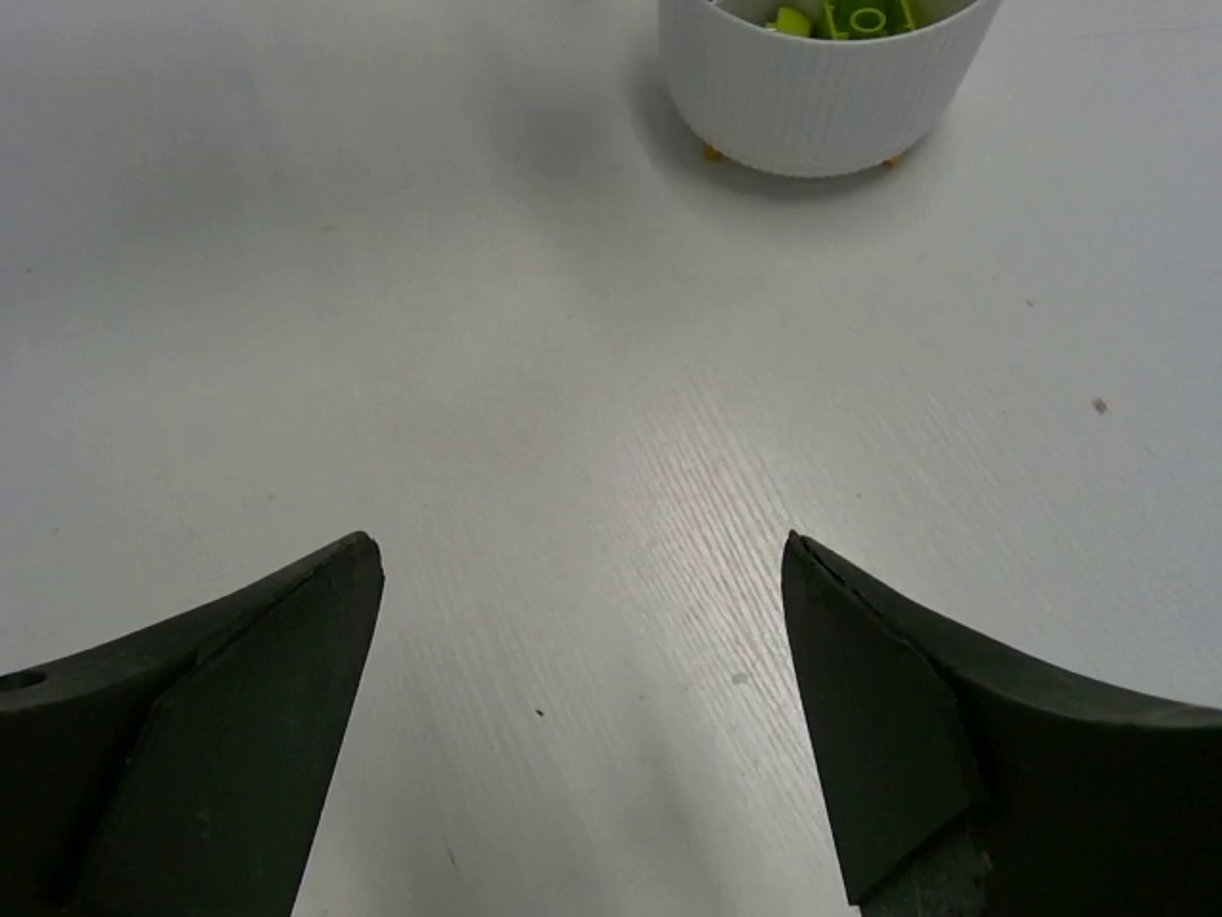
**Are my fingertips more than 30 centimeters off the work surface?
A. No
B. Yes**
A.

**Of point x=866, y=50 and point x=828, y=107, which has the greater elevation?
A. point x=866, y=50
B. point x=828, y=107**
A.

